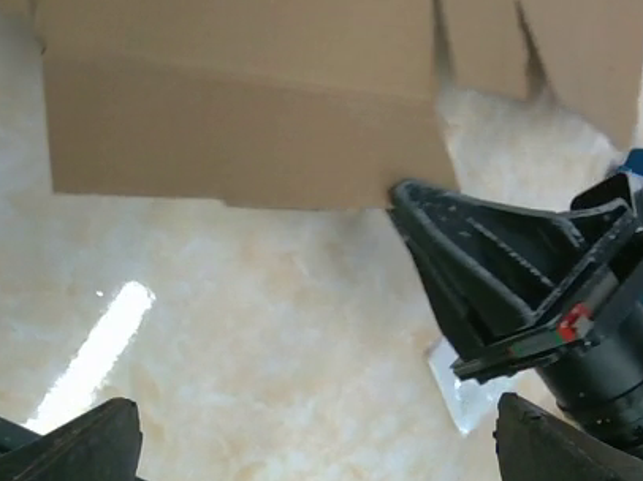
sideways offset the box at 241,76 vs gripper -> 1.2 inches left.
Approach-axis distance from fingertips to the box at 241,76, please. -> 6.2 inches.
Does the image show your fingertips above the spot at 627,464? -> Yes.
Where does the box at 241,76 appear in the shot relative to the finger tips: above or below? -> Above.
